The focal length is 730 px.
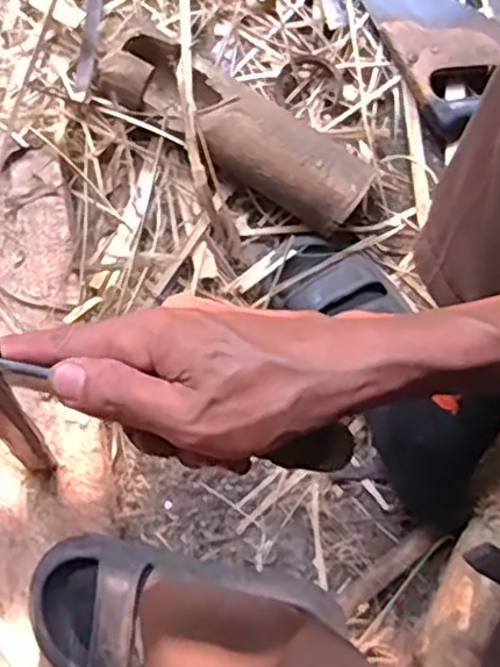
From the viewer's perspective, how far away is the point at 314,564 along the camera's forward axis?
28.46 inches

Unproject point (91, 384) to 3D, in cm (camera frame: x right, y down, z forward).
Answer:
(-6.6, 1.9, 30.7)

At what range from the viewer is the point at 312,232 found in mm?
737

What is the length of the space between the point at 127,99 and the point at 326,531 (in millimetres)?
446

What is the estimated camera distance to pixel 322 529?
73.0 cm

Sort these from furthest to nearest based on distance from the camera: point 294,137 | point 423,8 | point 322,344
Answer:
point 423,8 → point 294,137 → point 322,344

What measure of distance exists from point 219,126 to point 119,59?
0.119m

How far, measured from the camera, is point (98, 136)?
0.715 meters

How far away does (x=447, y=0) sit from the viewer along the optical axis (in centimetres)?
77.3

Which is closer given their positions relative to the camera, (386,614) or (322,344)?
(322,344)

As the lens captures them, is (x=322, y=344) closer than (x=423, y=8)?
Yes

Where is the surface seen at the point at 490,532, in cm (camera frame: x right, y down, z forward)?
(20.0, 15.9, 69.1)

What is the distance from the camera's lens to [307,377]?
1.011 feet

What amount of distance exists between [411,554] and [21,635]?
34.2cm

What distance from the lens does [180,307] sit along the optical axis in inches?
13.28

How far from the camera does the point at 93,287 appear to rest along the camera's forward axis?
0.697 meters

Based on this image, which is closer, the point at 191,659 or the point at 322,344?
the point at 322,344

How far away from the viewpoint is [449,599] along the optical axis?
0.692 m

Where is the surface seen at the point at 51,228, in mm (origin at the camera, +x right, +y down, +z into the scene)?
(-192, -103, 687)

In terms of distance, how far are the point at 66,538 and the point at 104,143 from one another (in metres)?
0.366

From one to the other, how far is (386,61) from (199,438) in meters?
0.600

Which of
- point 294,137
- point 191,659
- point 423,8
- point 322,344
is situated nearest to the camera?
point 322,344

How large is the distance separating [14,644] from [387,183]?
0.540 meters
